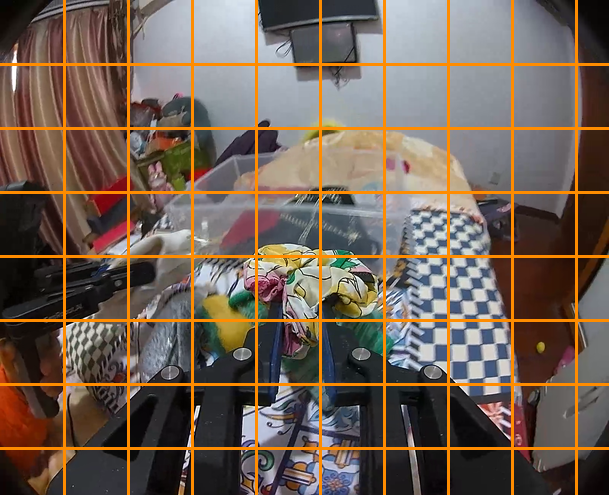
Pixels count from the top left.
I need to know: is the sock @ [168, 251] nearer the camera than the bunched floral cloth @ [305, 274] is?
No
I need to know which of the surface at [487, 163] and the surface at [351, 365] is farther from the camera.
The surface at [487, 163]
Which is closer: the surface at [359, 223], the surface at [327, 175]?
The surface at [359, 223]
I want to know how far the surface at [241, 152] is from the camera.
About 0.892 m
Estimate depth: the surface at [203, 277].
About 0.256 m
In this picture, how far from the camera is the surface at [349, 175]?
About 0.316 m
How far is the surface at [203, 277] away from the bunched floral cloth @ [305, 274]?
About 0.173 m
